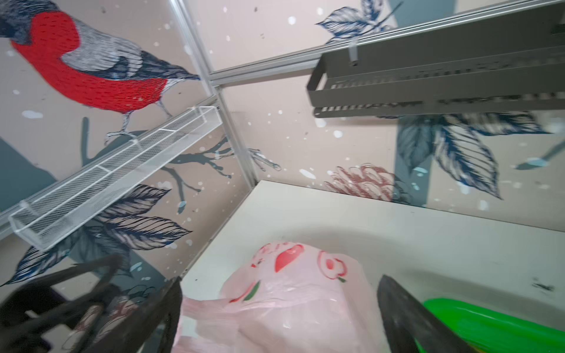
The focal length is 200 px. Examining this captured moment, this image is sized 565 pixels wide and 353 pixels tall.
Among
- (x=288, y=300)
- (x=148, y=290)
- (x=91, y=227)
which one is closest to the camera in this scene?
(x=288, y=300)

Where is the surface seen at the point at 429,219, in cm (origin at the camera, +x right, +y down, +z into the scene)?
(39.4, 11.6, 52.9)

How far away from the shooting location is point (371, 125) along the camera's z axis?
528mm

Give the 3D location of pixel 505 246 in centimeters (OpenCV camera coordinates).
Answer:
(49.4, 15.0, 43.5)

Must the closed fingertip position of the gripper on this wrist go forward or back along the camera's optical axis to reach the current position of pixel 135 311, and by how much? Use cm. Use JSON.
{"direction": "back", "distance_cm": 2.4}

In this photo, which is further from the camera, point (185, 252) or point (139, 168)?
point (185, 252)

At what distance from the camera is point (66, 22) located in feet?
1.324

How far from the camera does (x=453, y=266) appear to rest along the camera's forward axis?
433 millimetres

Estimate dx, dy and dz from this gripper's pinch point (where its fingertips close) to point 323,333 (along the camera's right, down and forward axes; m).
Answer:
(0.054, 0.138, 0.156)

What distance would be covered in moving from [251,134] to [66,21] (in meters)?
0.509

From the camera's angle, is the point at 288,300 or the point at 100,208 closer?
the point at 288,300

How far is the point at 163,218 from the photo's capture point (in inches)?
23.99

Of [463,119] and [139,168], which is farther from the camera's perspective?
[139,168]

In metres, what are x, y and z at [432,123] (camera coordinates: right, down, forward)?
(0.347, -0.108, 0.456)

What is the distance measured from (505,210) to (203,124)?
2.726ft

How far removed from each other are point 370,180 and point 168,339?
0.631m

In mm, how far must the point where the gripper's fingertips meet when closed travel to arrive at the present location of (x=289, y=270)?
238

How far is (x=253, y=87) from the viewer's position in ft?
2.080

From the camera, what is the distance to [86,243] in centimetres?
46.6

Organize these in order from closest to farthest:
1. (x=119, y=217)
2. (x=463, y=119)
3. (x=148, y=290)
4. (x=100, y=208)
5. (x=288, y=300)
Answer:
1. (x=288, y=300)
2. (x=100, y=208)
3. (x=463, y=119)
4. (x=119, y=217)
5. (x=148, y=290)

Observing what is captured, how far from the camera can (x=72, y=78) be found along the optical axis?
0.420m

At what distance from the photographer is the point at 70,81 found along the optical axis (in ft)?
1.370

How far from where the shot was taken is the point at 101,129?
1.534 feet

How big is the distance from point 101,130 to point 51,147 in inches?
3.49

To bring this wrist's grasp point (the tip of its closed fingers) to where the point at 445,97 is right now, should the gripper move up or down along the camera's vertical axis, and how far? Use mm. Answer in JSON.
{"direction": "up", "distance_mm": 151}

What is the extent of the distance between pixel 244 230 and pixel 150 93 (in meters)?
0.474

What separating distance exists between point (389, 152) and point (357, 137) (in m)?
0.093
